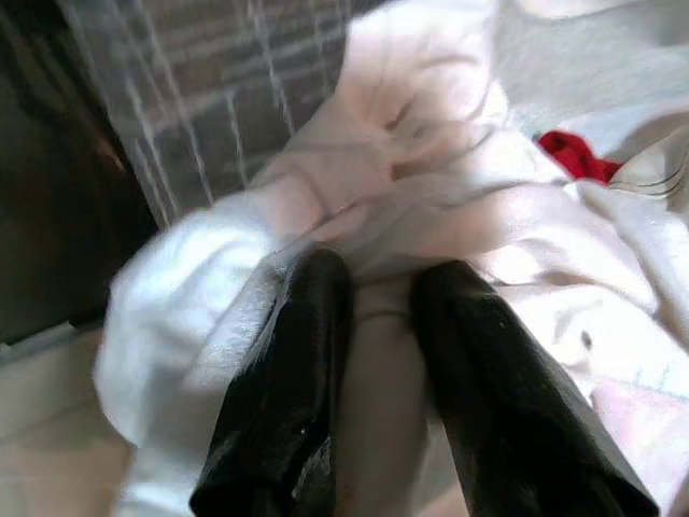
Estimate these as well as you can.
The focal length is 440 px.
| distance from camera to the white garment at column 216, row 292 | 3.9 in |
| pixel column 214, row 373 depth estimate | 3.4 in |
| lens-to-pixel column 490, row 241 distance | 3.8 in |
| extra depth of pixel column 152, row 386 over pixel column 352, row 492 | 0.9 in |
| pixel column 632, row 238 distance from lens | 4.5 in |
